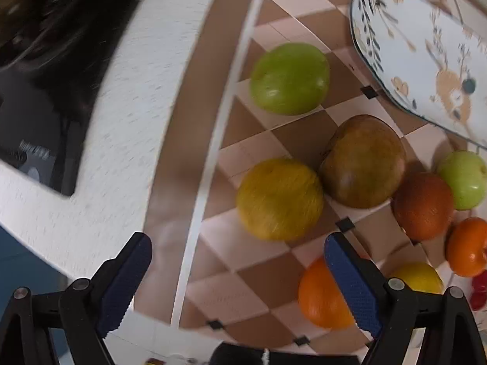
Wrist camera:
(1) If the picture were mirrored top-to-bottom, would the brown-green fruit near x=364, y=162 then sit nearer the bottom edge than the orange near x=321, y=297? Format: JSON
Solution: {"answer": "yes"}
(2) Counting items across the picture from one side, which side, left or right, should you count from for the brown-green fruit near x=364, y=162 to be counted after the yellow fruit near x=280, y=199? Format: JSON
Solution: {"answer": "left"}
